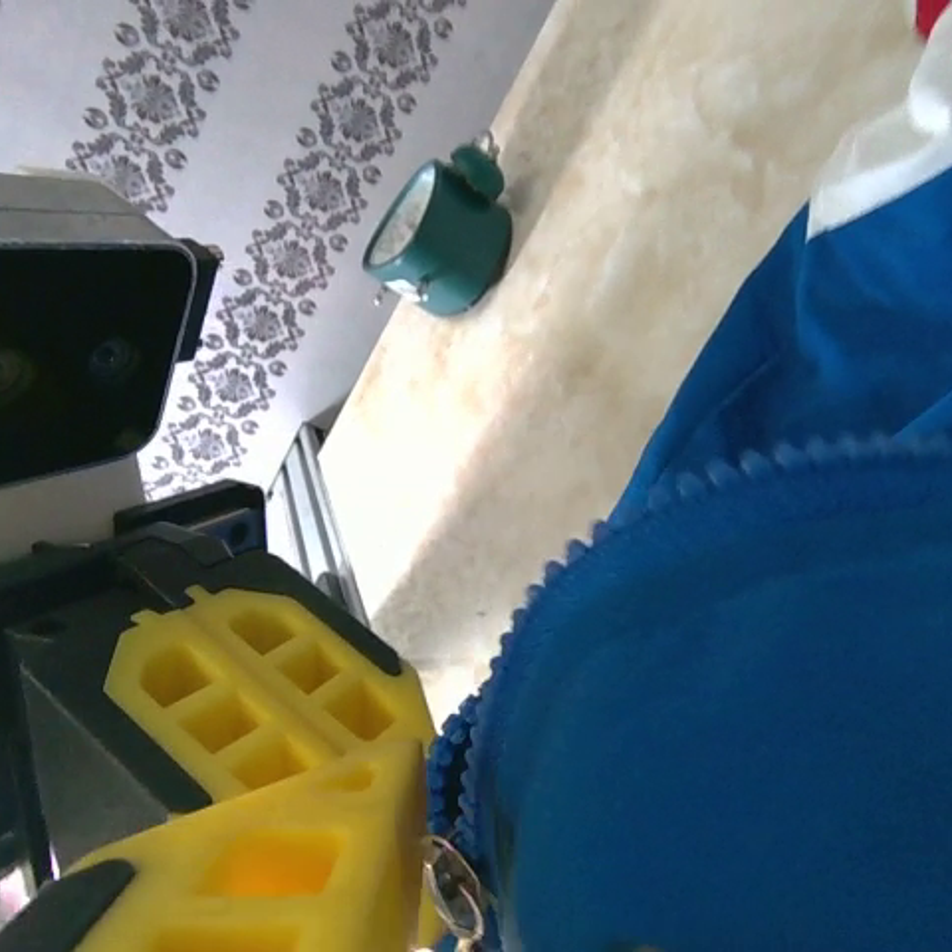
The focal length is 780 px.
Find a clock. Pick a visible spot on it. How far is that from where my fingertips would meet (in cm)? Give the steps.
Where the fingertips would meet: pixel (495, 779), depth ≈ 9.3 cm
Clock: pixel (439, 246), depth ≈ 43.3 cm
Ahead = object depth − fingertip depth = 43.3 − 9.3 = 34.0 cm
Right of the fingertips ≈ -2.9 cm
Down from the fingertips ≈ -16.7 cm
Distance = √(ahead² + right² + down²) = √(34.0² + (-2.9)² + (-16.7)²) = 38.0 cm
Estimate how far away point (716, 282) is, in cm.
29.6
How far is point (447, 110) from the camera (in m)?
0.611
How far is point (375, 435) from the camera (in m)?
0.540
